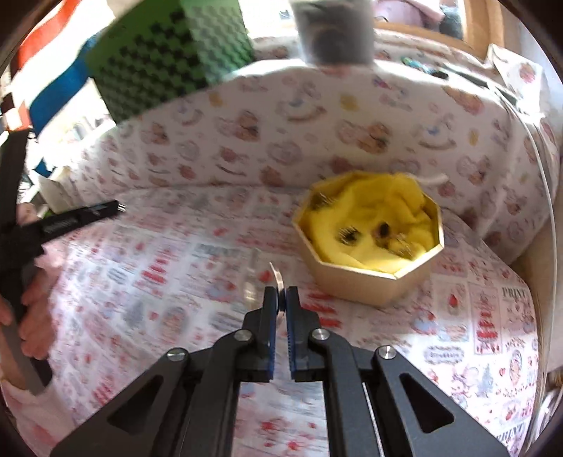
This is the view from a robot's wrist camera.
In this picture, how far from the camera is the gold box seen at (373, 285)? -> Around 12.8 centimetres.
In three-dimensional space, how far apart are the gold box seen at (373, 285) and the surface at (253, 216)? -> Around 15.0 centimetres.
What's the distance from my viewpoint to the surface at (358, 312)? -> Around 14.8 centimetres.
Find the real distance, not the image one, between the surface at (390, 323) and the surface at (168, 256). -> Around 22.8 centimetres.
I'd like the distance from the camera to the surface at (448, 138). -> Around 13.8 centimetres.
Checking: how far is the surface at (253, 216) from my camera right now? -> Around 23.6 centimetres.
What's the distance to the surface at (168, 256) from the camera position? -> Around 21.9 centimetres.
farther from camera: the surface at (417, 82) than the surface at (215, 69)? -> No.
